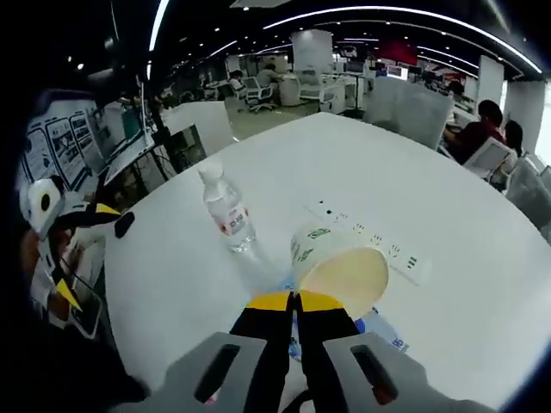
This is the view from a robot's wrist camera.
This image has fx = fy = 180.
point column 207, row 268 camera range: 31.9 centimetres
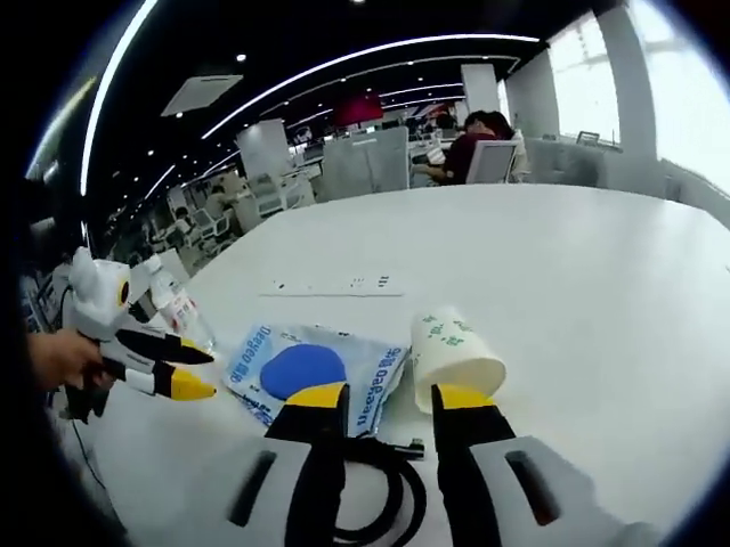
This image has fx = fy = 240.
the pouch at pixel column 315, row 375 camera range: 23.8 centimetres
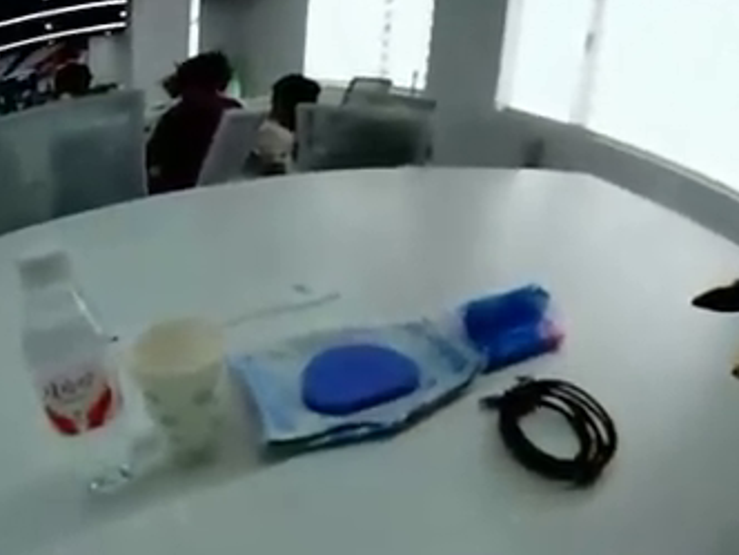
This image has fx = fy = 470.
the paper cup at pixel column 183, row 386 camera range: 29.5 centimetres
